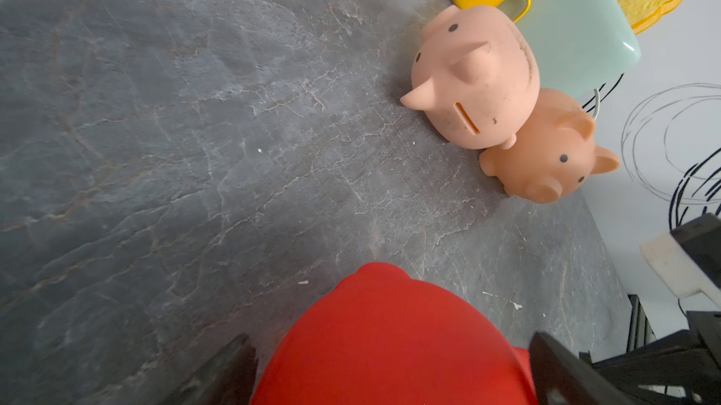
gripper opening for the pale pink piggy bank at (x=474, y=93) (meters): 0.105
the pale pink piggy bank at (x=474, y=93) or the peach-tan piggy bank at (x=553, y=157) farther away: peach-tan piggy bank
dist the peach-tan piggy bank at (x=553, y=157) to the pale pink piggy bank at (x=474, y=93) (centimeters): 10.8
